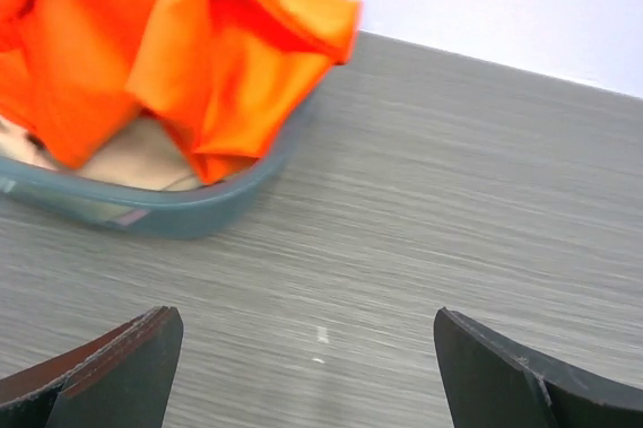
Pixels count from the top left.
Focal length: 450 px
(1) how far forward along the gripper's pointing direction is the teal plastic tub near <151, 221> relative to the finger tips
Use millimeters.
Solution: Looks like 122 mm.
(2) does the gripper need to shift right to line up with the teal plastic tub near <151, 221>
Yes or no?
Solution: no
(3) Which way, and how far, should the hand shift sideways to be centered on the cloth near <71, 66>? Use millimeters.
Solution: 130 mm to the left or so.
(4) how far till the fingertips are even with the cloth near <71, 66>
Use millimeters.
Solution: 158 mm in the pointing direction.
